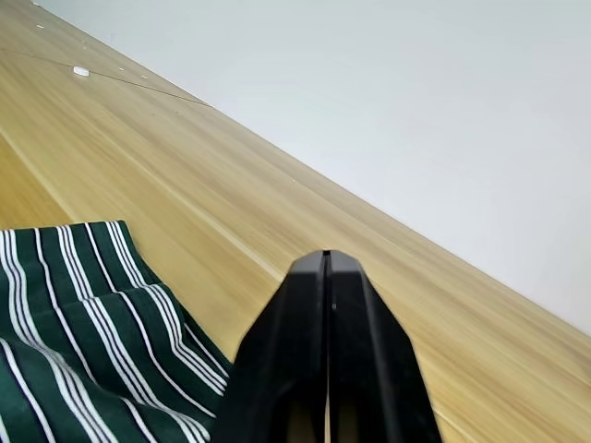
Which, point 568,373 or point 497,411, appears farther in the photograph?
point 568,373

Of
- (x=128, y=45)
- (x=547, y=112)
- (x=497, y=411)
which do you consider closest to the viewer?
(x=497, y=411)

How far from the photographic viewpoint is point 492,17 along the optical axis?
1.518ft

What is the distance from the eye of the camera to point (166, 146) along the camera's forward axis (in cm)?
44.3

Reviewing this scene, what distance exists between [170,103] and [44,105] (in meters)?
0.283

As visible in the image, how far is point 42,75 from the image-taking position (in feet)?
1.486

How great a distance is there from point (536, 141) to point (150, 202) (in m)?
0.627

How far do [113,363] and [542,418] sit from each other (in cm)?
40.4

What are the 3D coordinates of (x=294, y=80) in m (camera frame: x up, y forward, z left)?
(0.351, 0.629, 0.020)

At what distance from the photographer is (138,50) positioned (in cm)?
75.6

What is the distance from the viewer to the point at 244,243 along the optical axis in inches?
13.05

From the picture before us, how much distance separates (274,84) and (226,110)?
0.151 metres

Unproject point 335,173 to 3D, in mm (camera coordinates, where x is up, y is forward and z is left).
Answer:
(152, 658, -77)

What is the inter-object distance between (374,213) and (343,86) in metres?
0.278

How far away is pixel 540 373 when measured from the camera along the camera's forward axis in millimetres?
360

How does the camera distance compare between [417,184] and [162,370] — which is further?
[417,184]

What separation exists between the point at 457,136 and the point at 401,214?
0.612 feet

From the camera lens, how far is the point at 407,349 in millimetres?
61

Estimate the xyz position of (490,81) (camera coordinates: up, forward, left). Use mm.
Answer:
(275, 493, -331)

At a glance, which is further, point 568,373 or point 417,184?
point 417,184

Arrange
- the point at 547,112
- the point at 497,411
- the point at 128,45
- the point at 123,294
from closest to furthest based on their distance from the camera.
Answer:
the point at 123,294
the point at 497,411
the point at 547,112
the point at 128,45

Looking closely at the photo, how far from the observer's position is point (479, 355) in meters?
0.339

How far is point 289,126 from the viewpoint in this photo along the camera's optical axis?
0.664 meters
